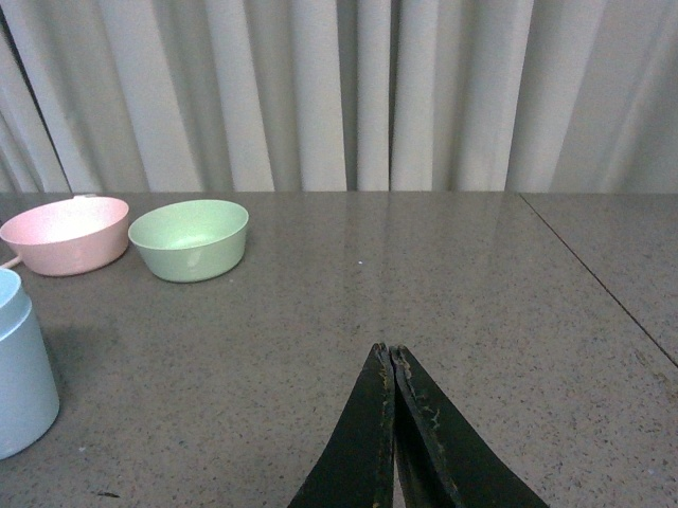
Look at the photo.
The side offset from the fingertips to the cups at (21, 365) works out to 18.8 cm to the left.
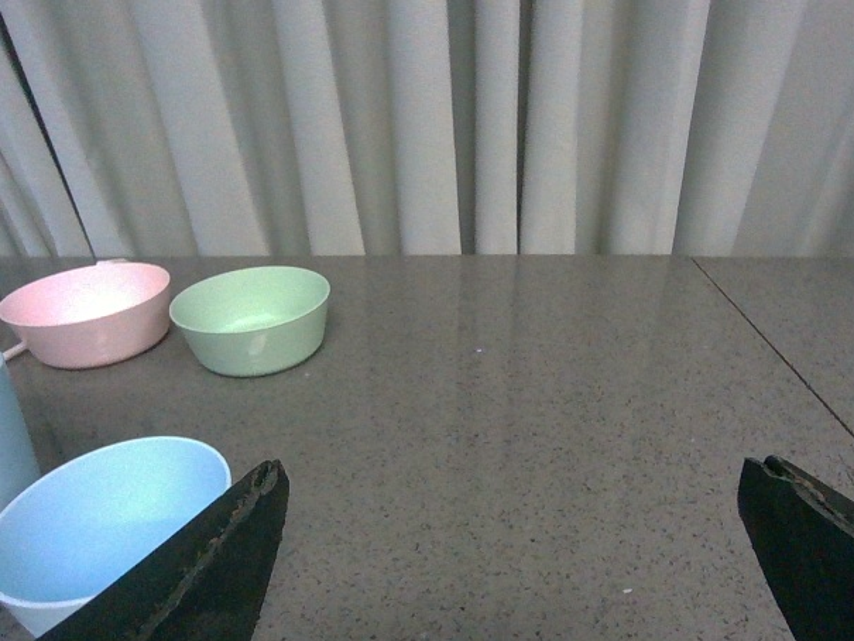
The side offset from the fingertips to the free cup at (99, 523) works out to 15.2 cm to the left.
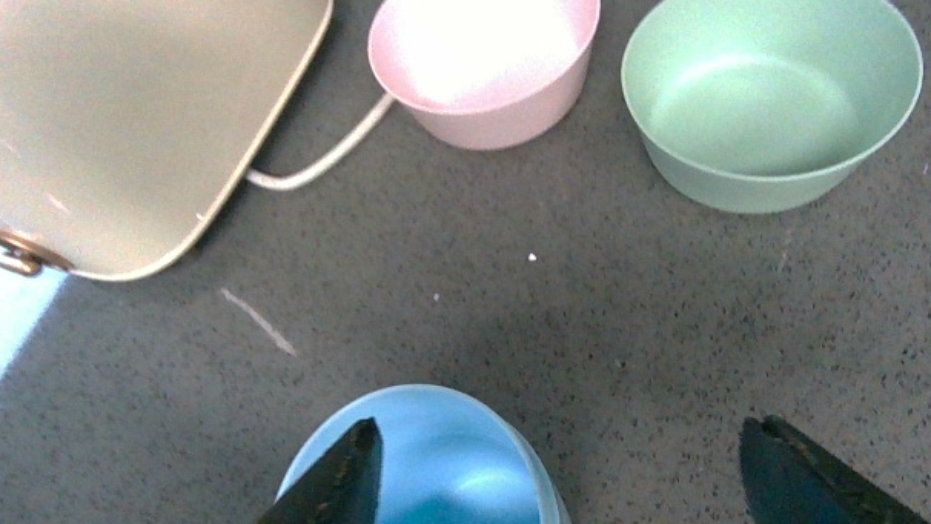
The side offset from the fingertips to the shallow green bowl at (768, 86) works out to 12.3 cm to the right.
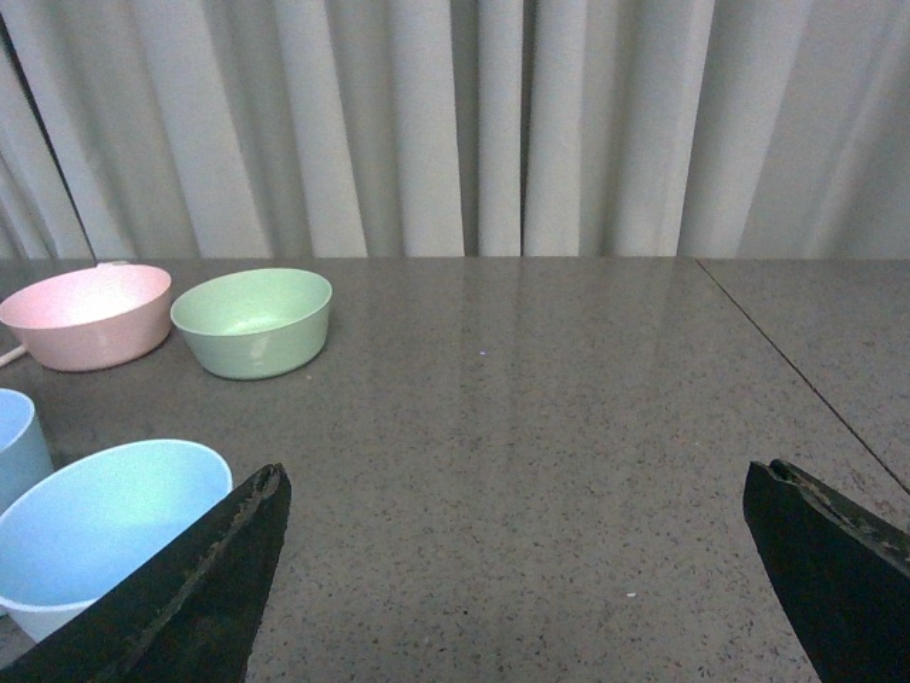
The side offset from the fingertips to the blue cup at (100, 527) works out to 15.3 cm to the left.
